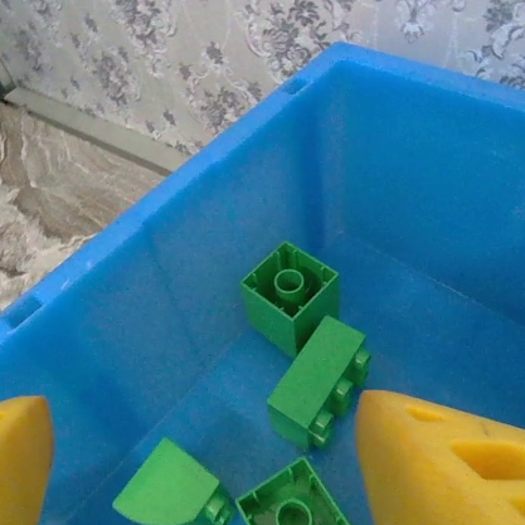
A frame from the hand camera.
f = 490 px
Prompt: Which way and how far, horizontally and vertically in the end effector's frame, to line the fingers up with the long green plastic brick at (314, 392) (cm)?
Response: right 4.5 and down 6.9

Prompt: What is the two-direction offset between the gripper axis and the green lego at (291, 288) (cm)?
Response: right 4.2 and down 4.8

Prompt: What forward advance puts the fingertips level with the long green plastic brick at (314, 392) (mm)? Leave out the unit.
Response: 80

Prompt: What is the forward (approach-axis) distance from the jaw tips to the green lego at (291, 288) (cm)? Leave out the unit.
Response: 12.4

